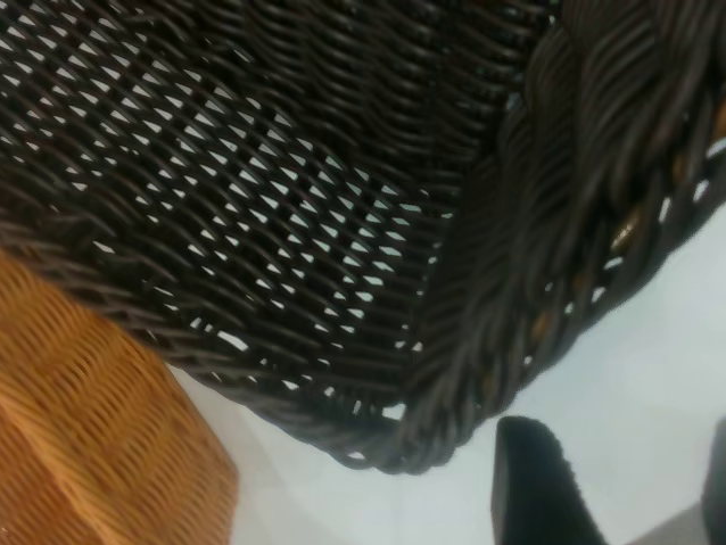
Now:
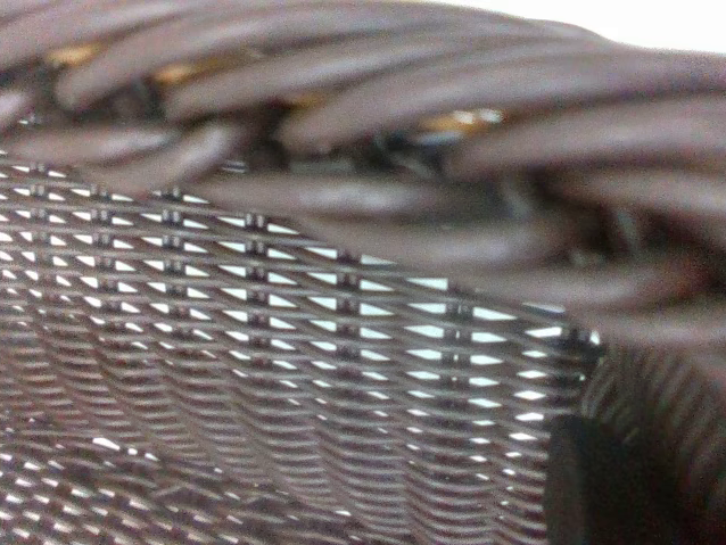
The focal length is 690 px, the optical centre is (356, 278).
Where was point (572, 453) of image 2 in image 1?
on the gripper
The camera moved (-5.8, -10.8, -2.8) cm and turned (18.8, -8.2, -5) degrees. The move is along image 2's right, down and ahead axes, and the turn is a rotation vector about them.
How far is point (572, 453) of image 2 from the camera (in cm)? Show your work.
In image 1: it moves with the camera, so can't triangulate
Depth by eye ≈ 11.0 cm
